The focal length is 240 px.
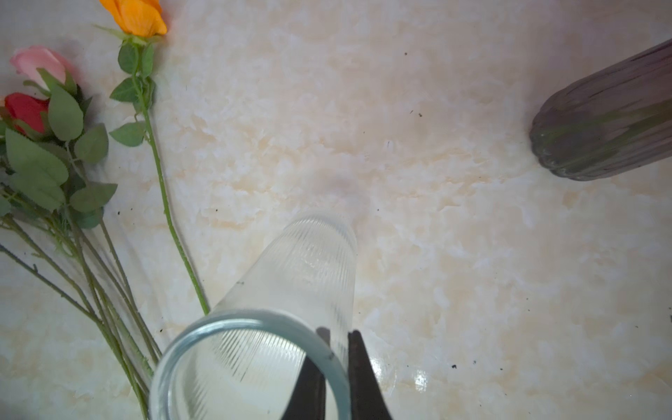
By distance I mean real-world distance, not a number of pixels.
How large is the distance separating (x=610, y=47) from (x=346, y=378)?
450 millimetres

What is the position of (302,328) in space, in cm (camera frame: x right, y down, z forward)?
(-1.0, 3.6, 7.7)

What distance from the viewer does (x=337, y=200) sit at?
1.001 feet

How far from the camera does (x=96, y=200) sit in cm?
33.3

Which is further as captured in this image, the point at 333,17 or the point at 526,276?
the point at 333,17

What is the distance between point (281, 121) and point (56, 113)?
0.994ft

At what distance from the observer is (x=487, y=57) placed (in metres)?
0.293

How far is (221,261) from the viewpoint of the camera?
1.044ft

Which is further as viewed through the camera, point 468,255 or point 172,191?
point 172,191

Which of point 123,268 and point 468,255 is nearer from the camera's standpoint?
point 468,255

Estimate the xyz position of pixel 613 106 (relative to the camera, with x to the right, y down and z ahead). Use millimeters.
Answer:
(239, -84, 201)

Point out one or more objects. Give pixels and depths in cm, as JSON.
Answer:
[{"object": "orange rose", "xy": [137, 14], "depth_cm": 30.4}, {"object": "purple ribbed vase", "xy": [604, 142], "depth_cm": 21.7}]

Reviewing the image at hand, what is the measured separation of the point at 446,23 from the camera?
29.9cm

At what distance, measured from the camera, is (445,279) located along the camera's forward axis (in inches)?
11.36

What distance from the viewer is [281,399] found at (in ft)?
0.356

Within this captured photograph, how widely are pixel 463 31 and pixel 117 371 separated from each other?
631mm

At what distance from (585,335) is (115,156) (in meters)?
0.649

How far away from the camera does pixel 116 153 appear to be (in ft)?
1.120
